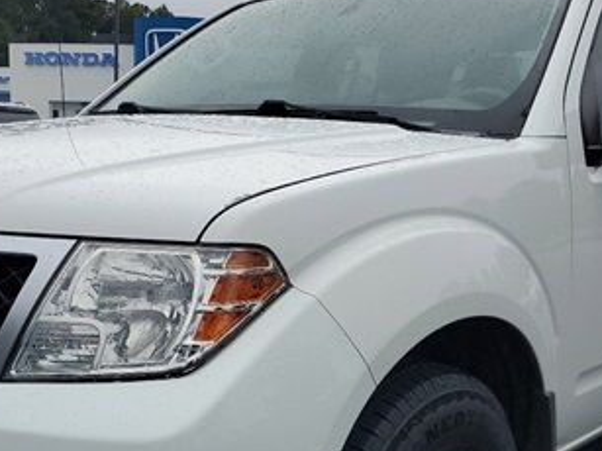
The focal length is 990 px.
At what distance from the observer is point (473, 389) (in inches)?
82.1

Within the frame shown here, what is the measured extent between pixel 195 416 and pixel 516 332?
3.24 ft

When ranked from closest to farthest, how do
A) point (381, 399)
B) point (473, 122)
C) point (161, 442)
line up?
1. point (161, 442)
2. point (381, 399)
3. point (473, 122)

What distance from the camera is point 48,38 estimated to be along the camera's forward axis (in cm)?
7721

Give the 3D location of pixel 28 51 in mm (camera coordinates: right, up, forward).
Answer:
(-13622, 8630, 50046)

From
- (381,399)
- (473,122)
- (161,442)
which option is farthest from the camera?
(473,122)

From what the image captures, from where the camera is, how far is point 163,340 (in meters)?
1.64

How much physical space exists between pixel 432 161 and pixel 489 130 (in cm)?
45

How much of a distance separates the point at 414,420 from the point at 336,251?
14.4 inches

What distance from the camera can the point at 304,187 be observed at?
181 centimetres

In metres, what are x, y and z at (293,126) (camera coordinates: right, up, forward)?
(-0.02, 0.24, 2.50)

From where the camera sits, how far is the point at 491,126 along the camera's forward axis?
252cm

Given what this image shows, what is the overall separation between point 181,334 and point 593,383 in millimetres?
1458

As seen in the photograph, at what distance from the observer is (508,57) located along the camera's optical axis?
2752 mm

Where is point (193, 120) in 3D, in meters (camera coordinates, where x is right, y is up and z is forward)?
(-0.29, 0.28, 2.70)

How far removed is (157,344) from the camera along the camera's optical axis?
1.64 metres

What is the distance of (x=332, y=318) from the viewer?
1.72 m

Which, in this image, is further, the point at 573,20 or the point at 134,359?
the point at 573,20

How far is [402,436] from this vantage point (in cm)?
186

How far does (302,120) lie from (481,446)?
39.3 inches

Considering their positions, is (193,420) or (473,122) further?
(473,122)

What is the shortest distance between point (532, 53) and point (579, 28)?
0.18m
